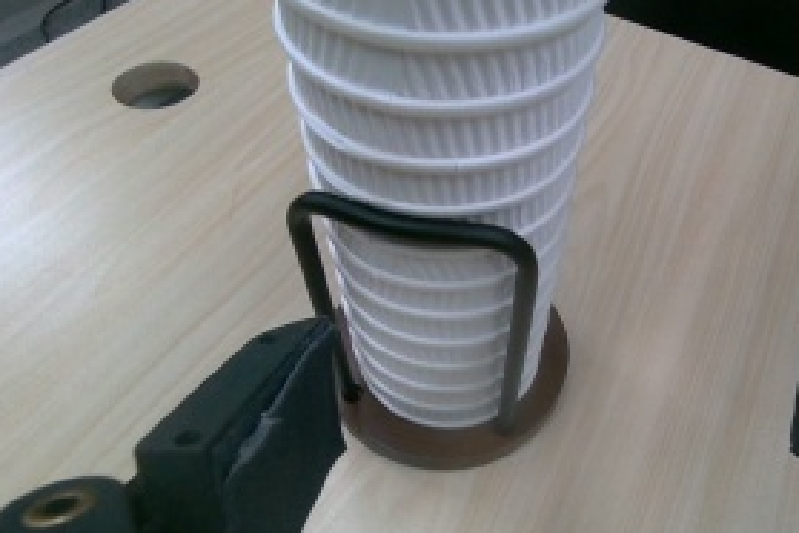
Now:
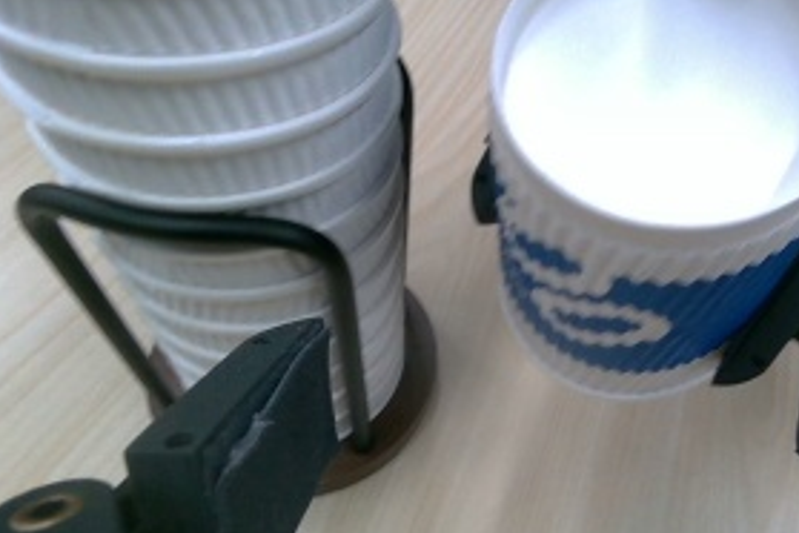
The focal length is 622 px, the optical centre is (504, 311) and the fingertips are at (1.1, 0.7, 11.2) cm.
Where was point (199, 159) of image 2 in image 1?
[445, 176]
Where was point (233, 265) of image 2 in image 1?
[446, 260]
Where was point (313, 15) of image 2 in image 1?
[552, 68]
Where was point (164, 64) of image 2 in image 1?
[444, 106]
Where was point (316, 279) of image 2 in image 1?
[508, 275]
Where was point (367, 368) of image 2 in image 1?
[525, 356]
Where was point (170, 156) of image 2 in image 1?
[425, 173]
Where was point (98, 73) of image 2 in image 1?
[396, 111]
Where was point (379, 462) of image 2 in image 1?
[516, 444]
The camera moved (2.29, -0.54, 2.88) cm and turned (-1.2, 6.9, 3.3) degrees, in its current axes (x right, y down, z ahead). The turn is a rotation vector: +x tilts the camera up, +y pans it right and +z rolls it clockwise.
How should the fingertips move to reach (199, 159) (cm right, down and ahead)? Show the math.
Match in image 1: (445, 176)
Lens distortion: small
With the camera's turn undone = (445, 176) rotated by (1.2, -6.9, -3.3) degrees = (359, 165)
Parallax in x = 359 - 199 = 160 px
Pixels from centre = 359 - 504 = -145 px
Depth = (focal length * move right - pixels from centre * move ahead) / parallax = (622 * 2.29 - (-145) * 2.88) / 160 = (1424.38 - (-417.6)) / 160 = 1841.98 / 160 = 11.5 cm
Right of the camera = (x - centre x) * depth / focal length = (199 - 504) * 11.5 / 622 = -5.6 cm
Down from the camera = (y - centre y) * depth / focal length = (159 - 311) * 11.5 / 622 = -2.8 cm
Offset = (right, down, depth) - fingertips = (-5.6, -2.8, 11.5) - (1.1, 0.7, 11.2) = (-6.7, -3.5, 0.3) cm
Between the fingers? no
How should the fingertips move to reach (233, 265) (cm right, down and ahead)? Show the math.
Match in image 1: (446, 260)
Lens distortion: small
With the camera's turn undone = (446, 260) rotated by (1.2, -6.9, -3.3) degrees = (366, 251)
Parallax in x = 366 - 233 = 133 px
Pixels from centre = 366 - 504 = -138 px
Depth = (focal length * move right - pixels from centre * move ahead) / parallax = (622 * 2.29 - (-138) * 2.88) / 133 = (1424.38 - (-397.44)) / 133 = 1821.82 / 133 = 13.7 cm
Right of the camera = (x - centre x) * depth / focal length = (233 - 504) * 13.7 / 622 = -6.0 cm
Down from the camera = (y - centre y) * depth / focal length = (265 - 311) * 13.7 / 622 = -1.0 cm
Offset = (right, down, depth) - fingertips = (-6.0, -1.0, 13.7) - (1.1, 0.7, 11.2) = (-7.1, -1.7, 2.5) cm
Between the fingers? no
